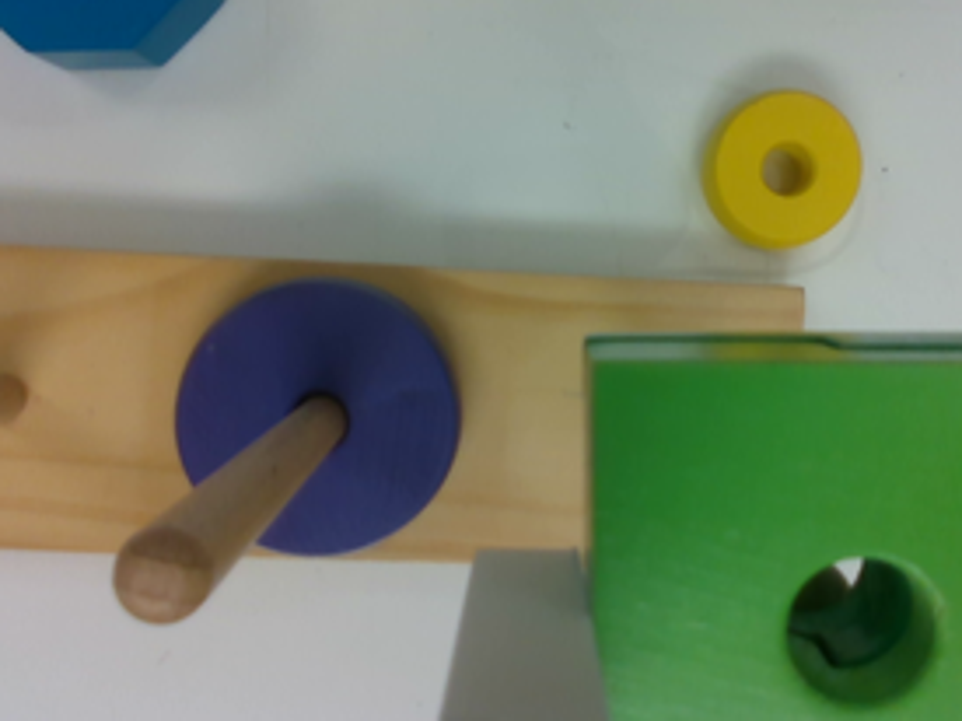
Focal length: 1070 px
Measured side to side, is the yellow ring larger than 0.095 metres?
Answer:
no
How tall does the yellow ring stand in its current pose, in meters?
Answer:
0.019 metres
